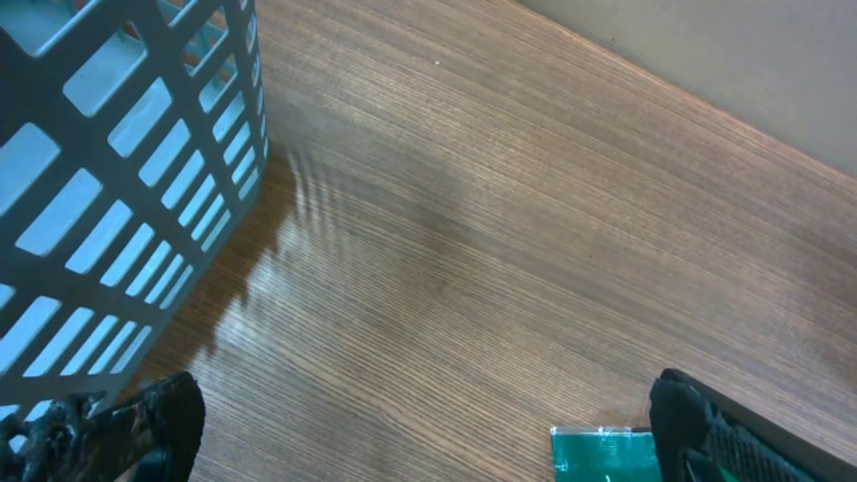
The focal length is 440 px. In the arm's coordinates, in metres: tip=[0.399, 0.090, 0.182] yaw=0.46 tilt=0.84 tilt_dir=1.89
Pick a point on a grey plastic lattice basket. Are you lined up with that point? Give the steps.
Grey plastic lattice basket: pixel (135, 147)
Going straight down, the gripper lands at: (381, 404)
Offset right in the picture ~ -0.094 m
Offset up in the picture ~ 0.078 m
Picture right, in the arm's axes = (cos(yaw), sin(yaw)) = (cos(0.46), sin(0.46)) = (0.896, 0.444)
Picture up, in the arm's axes = (-sin(yaw), cos(yaw)) = (-0.444, 0.896)
Move = offset right * picture right + offset up * picture up = -0.094 * (0.896, 0.444) + 0.078 * (-0.444, 0.896) = (-0.119, 0.028) m
New position = tip + move = (0.399, 0.090) + (-0.119, 0.028) = (0.280, 0.118) m
Distance to move = sqrt((-0.119)**2 + 0.028**2) = 0.122 m
Lined up (within 0.02 m)? 0.122 >= 0.02, so no
